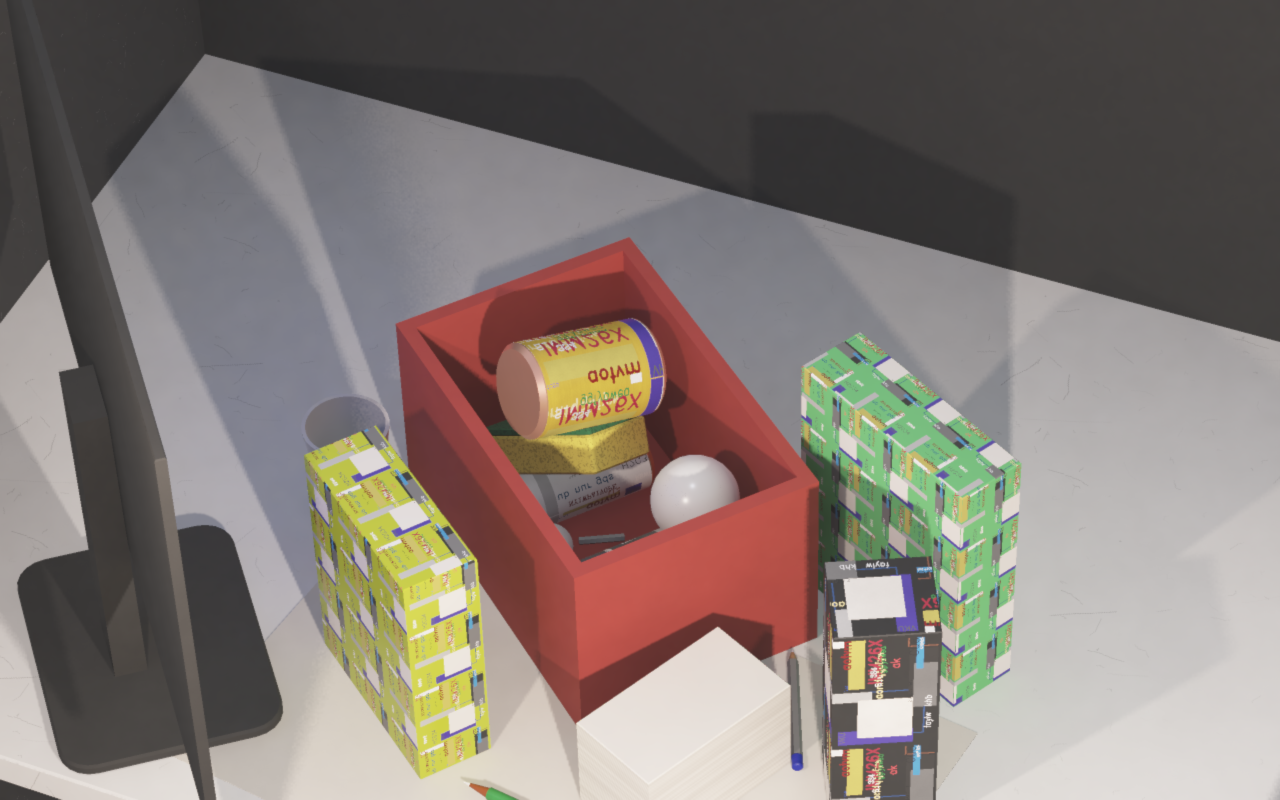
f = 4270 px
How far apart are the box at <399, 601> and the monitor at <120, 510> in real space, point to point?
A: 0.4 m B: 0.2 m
B
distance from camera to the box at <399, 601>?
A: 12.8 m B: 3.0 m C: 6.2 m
B
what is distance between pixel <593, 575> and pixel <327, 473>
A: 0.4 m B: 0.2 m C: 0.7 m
B
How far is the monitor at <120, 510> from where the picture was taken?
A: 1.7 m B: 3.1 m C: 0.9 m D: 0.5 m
B
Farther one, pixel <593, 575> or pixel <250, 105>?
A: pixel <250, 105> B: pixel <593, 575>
A
